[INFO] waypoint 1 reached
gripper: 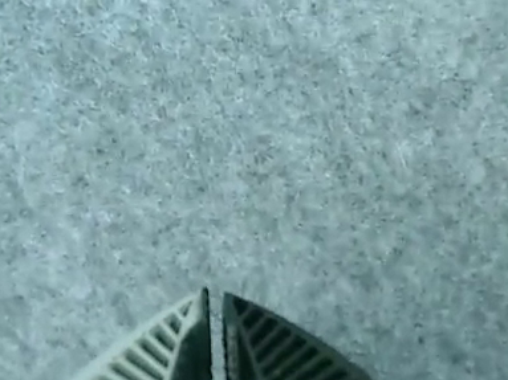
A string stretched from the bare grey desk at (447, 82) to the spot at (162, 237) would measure 3.0 inches.
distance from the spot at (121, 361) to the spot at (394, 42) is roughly 3.7 inches
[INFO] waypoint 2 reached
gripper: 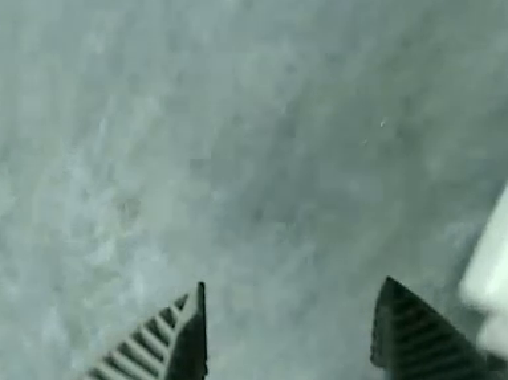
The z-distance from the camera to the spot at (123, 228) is 6.7 inches.
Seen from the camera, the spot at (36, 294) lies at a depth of 6.9 inches.
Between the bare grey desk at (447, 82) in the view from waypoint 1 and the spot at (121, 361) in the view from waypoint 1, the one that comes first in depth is the spot at (121, 361) in the view from waypoint 1.
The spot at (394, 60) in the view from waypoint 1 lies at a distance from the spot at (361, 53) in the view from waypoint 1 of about 0.3 inches.
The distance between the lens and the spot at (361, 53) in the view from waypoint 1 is 5.5 inches.
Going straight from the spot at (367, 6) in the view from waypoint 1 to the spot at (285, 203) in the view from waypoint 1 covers 1.9 inches.
